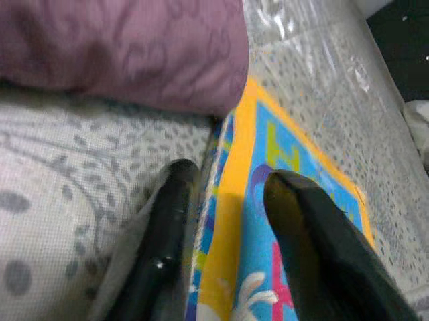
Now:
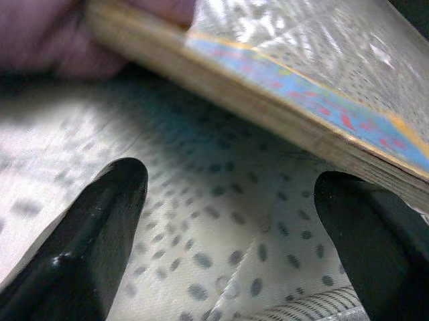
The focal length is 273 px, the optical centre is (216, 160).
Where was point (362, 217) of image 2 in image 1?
on the gripper
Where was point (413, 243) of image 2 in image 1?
on the gripper
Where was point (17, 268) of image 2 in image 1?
on the gripper
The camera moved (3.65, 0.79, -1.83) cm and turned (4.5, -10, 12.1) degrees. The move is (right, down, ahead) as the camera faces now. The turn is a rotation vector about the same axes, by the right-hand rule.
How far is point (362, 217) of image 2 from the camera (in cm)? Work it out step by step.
Same point in image 1: it moves with the camera, so can't triangulate
Estimated depth ≈ 7.3 cm
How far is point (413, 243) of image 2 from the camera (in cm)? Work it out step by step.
Same point in image 1: it moves with the camera, so can't triangulate
Estimated depth ≈ 5.8 cm
